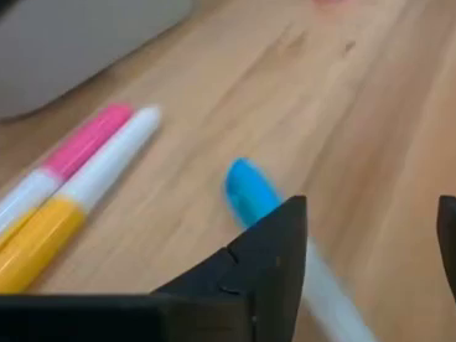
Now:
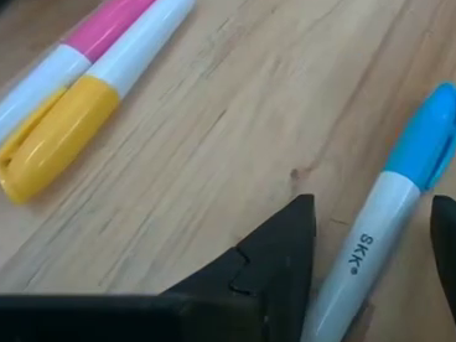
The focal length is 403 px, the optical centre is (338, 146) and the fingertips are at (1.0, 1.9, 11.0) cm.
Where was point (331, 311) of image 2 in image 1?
out of view
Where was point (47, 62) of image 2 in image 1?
[21, 185]
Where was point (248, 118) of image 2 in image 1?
[203, 225]
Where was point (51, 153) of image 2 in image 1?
[16, 271]
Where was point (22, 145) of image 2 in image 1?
out of view
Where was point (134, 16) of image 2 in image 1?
[104, 139]
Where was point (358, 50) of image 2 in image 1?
[305, 156]
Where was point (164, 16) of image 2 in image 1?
[130, 137]
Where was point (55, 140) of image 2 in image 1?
[20, 260]
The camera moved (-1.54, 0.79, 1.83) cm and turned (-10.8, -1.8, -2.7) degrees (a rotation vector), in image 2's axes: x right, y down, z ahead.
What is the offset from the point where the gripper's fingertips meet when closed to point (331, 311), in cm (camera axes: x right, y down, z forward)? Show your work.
Match in image 1: out of view, so can't triangulate
Estimated depth ≈ 9.7 cm
Right of the camera = (x - centre x) * depth / focal length = (331 - 338) * 9.7 / 403 = -0.2 cm
Down from the camera = (y - centre y) * depth / focal length = (311 - 146) * 9.7 / 403 = 4.0 cm
From the fingertips = (right, down, depth) - fingertips = (-0.2, 4.0, 9.7) - (1.0, 1.9, 11.0) = (-1.2, 2.1, -1.3) cm
If I closed now, would that point be between the fingertips? maybe
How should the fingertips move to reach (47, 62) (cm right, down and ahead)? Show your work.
Match in image 1: (21, 185)
Lens distortion: small
Corrected for the turn = (21, 185) rotated by (10.8, 1.8, 2.7) degrees = (40, 94)
Disparity in y = 94 - 62 = 32 px
Pixels from centre = 94 - 146 = -52 px
Depth = (focal length * move down - pixels from centre * move ahead) / disparity = (403 * 0.79 - (-52) * 1.83) / 32 = (318.37 - (-95.16)) / 32 = 413.53 / 32 = 12.9 cm
Right of the camera = (x - centre x) * depth / focal length = (47 - 338) * 12.9 / 403 = -9.3 cm
Down from the camera = (y - centre y) * depth / focal length = (62 - 146) * 12.9 / 403 = -2.7 cm
From the fingertips = (right, down, depth) - fingertips = (-9.3, -2.7, 12.9) - (1.0, 1.9, 11.0) = (-10.3, -4.6, 1.9) cm
If I closed now, would that point be between the fingertips? no
